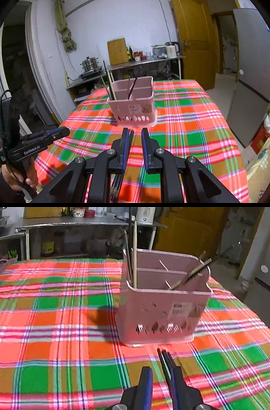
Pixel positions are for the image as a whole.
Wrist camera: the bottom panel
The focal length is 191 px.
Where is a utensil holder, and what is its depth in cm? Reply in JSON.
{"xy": [164, 304], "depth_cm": 29.9}
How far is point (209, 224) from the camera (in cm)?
191.3
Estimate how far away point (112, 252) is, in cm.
157.1
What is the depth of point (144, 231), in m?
1.65
